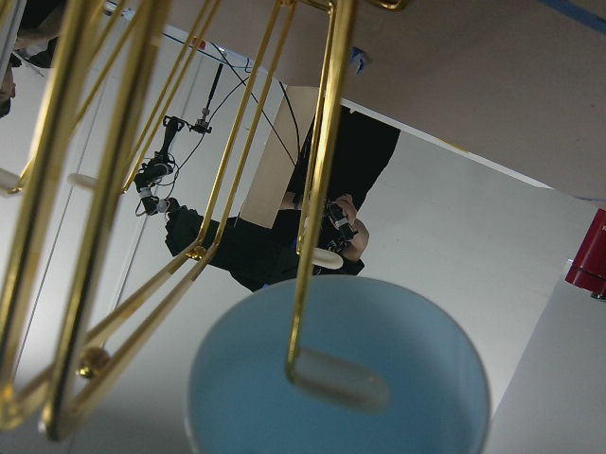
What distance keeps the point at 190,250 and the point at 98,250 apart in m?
0.124

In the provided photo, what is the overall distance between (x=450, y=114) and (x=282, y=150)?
2.501 feet

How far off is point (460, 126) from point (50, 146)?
464 millimetres

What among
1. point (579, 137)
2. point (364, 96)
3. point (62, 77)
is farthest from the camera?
point (364, 96)

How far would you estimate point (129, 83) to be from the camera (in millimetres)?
93

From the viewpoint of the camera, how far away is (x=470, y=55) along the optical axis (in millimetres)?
282

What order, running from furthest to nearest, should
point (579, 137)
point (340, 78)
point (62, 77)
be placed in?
point (579, 137) → point (340, 78) → point (62, 77)

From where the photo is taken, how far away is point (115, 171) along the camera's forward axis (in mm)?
92

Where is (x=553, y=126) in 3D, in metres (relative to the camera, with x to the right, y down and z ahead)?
(0.206, -0.084, 0.360)

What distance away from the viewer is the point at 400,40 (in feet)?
0.995

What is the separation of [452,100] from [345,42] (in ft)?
1.046

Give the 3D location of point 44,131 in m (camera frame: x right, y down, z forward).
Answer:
(-0.050, -0.019, 0.085)

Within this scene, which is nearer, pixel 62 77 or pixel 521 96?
pixel 62 77

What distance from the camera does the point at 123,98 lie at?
0.093m

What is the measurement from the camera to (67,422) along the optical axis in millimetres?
89

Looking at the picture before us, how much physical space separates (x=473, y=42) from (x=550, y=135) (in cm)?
17.3

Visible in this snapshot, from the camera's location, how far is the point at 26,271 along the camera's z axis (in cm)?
8.7

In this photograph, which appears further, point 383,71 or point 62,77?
point 383,71

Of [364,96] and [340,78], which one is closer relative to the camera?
[340,78]

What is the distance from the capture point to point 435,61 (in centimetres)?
31.8

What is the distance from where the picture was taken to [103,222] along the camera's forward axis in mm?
92

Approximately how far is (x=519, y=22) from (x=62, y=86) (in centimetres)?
21.9

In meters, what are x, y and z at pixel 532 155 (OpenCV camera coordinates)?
(0.256, -0.082, 0.489)
